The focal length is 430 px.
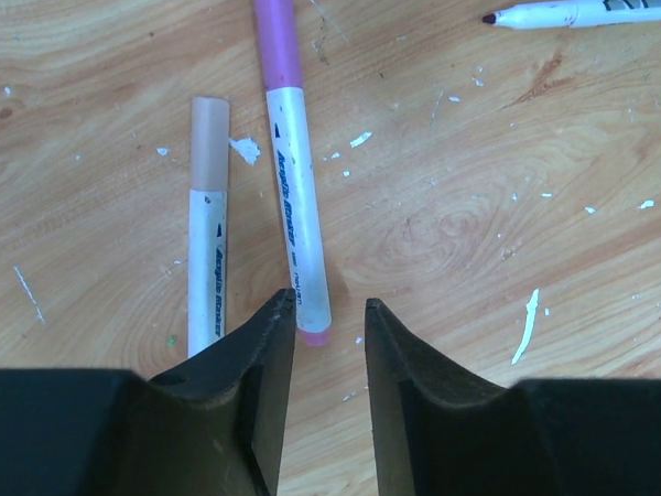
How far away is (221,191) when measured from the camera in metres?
0.149

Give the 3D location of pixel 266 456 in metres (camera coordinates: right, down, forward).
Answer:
(-0.013, 0.043, 0.087)

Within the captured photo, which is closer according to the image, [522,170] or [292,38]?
[292,38]

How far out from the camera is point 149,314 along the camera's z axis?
0.529 ft

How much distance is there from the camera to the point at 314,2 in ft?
0.480

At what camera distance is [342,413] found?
180 mm

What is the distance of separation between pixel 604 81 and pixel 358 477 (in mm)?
192

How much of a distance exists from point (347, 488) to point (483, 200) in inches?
5.40

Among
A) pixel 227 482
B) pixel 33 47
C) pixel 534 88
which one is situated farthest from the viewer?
pixel 534 88

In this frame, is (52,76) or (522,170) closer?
(52,76)

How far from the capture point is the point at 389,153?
16.0 centimetres

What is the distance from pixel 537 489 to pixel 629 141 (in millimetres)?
186

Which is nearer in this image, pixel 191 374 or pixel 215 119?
pixel 191 374

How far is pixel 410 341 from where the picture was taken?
100mm

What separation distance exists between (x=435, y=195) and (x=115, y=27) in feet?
0.412

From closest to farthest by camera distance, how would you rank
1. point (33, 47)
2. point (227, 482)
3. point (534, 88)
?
point (227, 482)
point (33, 47)
point (534, 88)

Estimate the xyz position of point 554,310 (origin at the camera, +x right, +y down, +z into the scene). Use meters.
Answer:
(0.096, 0.027, 0.183)

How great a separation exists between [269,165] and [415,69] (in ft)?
0.208

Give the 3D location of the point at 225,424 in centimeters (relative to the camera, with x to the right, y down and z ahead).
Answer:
(-1.3, 2.3, 5.5)

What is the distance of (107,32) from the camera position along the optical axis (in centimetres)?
14.0

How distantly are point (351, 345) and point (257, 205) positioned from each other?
2.66 inches

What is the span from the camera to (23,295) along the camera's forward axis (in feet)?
0.504

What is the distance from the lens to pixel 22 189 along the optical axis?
0.146 m
